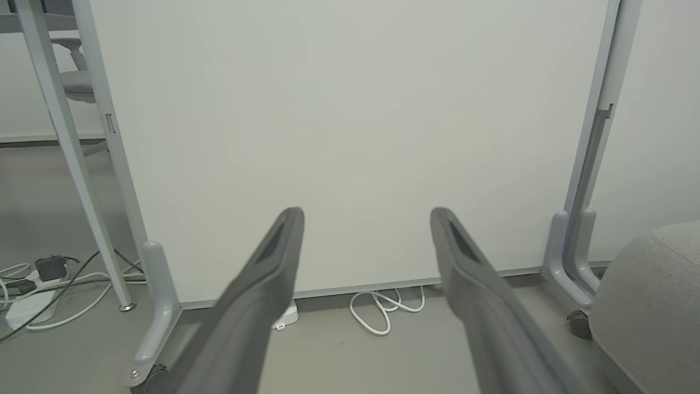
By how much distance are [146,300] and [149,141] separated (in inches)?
20.38

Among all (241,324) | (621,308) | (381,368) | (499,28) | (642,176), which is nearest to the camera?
(241,324)

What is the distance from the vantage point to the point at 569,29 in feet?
2.059

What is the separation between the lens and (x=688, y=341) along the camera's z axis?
0.401 metres

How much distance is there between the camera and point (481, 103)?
2.220ft

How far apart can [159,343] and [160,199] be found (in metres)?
0.297

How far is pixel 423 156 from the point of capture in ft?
2.338

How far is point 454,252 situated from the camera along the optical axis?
3.38 inches

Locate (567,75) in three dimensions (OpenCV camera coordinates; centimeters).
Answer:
(46.5, -26.0, 66.5)

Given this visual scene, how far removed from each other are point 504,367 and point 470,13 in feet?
2.288

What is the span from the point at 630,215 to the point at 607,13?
1.715ft

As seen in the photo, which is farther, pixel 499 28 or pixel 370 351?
pixel 370 351

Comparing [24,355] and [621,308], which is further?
[24,355]

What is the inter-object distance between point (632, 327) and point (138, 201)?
93.3cm

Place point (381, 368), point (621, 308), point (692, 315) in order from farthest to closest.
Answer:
point (381, 368) > point (621, 308) > point (692, 315)

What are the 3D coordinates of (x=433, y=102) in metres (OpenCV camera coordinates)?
(0.172, -0.195, 0.669)

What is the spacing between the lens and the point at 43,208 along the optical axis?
5.220 feet

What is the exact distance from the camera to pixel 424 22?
60.9cm

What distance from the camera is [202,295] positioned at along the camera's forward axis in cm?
80.8

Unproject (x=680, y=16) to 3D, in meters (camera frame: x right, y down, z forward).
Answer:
(0.709, -0.389, 0.624)

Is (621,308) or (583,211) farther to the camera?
(583,211)

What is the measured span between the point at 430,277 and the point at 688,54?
2.580ft

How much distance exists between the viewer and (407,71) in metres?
0.642
